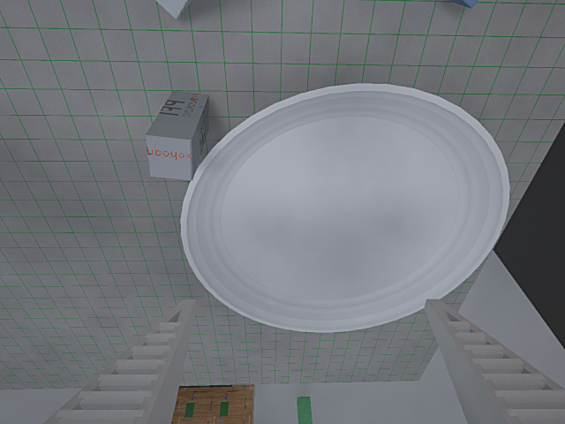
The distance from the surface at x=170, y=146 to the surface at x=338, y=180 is 136 millimetres.
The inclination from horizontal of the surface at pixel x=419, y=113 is 37°.
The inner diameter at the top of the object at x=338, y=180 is 250 millimetres.
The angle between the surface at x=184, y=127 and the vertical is 0°.
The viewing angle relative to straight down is 39°.
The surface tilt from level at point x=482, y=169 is 39°.
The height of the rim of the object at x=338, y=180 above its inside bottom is 20 millimetres.
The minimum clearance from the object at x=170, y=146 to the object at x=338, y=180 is 5 millimetres.
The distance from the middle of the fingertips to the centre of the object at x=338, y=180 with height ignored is 103 millimetres.
